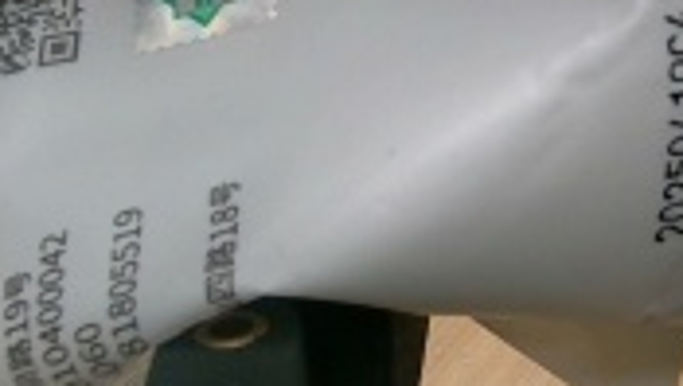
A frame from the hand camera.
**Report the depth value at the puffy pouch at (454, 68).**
6.4 centimeters.

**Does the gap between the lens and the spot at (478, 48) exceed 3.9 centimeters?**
Yes

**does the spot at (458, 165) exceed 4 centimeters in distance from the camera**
Yes

